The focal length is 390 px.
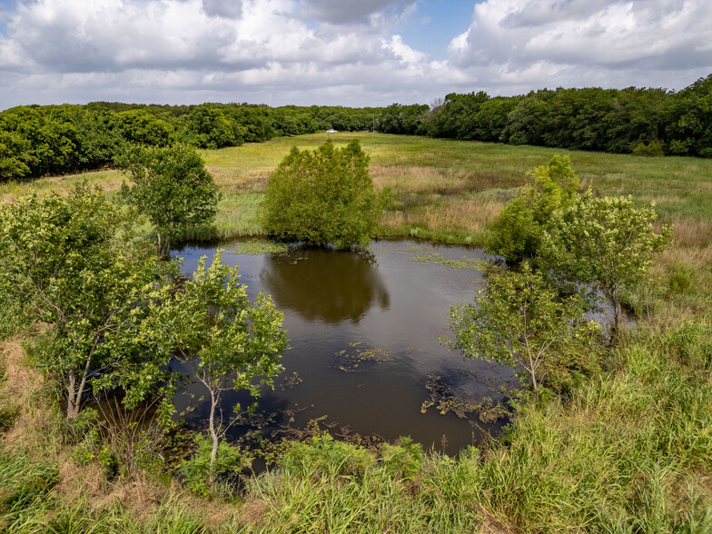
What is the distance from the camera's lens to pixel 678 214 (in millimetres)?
30375

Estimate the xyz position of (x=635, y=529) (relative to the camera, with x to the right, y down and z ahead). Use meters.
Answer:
(5.34, 5.03, 7.50)

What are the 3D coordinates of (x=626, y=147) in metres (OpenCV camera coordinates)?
(51.67, -22.84, 75.00)

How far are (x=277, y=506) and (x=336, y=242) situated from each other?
2253cm

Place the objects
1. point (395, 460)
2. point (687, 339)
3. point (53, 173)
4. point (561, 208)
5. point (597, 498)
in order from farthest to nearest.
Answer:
point (53, 173), point (561, 208), point (687, 339), point (395, 460), point (597, 498)

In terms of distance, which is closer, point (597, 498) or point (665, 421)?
point (597, 498)

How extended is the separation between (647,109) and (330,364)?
85785mm

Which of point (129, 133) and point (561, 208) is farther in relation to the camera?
point (129, 133)

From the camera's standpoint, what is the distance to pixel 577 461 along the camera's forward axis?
8.73m

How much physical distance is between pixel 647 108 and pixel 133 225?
87.4 metres

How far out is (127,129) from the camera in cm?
6600

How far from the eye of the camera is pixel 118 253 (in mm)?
11711

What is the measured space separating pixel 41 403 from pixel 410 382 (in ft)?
40.5

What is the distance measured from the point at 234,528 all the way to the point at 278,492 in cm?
137

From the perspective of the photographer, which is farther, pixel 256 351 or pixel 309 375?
pixel 309 375

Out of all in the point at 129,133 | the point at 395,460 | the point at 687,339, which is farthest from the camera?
the point at 129,133

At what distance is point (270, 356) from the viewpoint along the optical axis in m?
10.2

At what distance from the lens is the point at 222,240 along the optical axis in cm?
3247

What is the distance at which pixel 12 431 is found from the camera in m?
10.6

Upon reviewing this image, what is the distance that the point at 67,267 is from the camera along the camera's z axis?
10.7 meters

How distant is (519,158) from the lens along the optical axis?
68375mm

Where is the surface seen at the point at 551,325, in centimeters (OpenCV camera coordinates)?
(611, 183, 1224)

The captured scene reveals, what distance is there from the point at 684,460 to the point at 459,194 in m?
37.0
